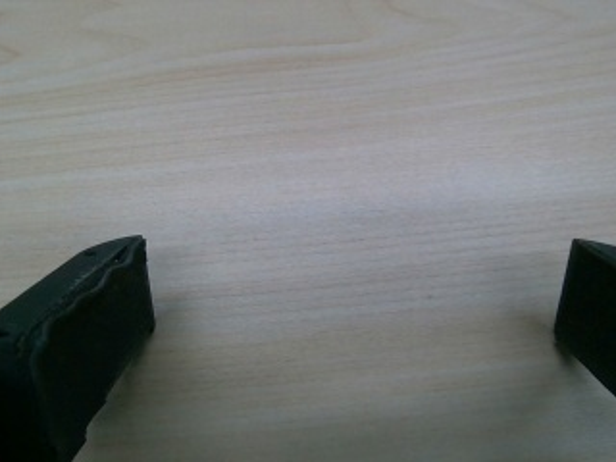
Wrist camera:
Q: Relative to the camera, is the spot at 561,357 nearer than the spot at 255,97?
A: Yes
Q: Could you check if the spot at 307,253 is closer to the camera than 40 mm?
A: No
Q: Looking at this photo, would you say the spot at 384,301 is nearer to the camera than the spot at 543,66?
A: Yes
